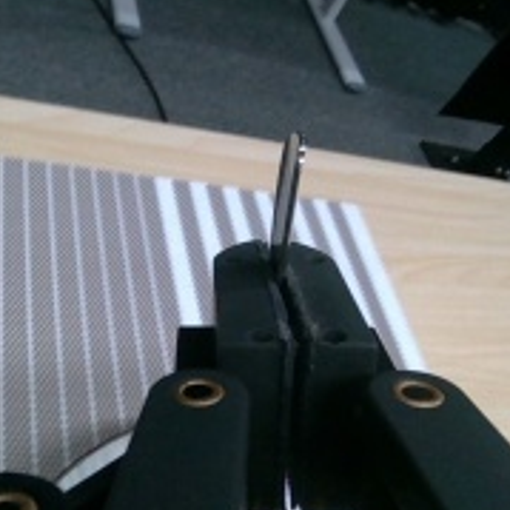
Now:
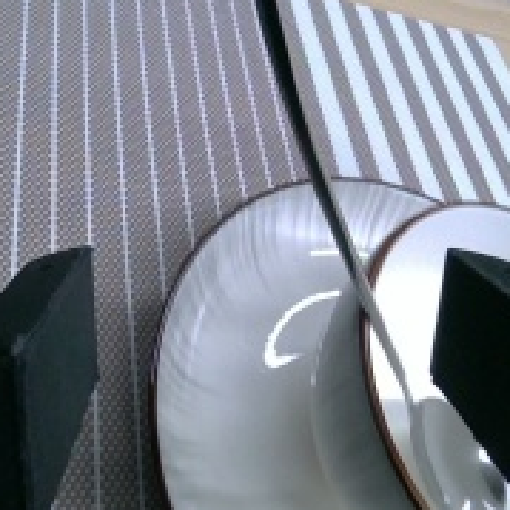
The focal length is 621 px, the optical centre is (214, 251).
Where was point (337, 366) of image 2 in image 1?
out of view
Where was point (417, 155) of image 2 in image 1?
hidden
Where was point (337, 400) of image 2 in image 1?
out of view
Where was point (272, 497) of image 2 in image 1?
out of view
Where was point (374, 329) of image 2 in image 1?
out of view
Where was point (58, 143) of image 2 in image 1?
out of view
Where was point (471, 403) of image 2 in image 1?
on the gripper
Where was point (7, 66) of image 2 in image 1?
out of view
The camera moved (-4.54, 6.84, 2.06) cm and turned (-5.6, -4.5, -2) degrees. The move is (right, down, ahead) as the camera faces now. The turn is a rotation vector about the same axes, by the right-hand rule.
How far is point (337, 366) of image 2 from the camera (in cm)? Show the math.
Same point in image 1: out of view, so can't triangulate
Depth by eye: about 15.1 cm
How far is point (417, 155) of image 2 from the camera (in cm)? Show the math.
Same point in image 1: hidden, so can't triangulate
Depth by eye: about 31.0 cm
